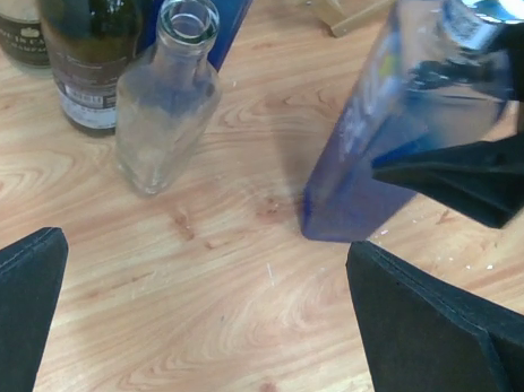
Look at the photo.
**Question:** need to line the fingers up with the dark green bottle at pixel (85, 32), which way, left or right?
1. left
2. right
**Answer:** 1

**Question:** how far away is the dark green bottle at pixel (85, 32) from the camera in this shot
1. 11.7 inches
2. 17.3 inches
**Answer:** 1

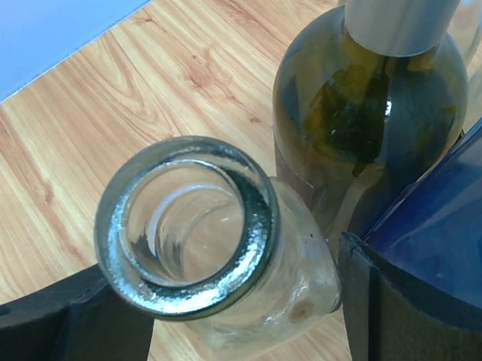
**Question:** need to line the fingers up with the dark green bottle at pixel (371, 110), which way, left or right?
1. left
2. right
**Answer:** 2

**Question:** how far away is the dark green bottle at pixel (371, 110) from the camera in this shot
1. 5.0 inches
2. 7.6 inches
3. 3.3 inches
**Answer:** 1

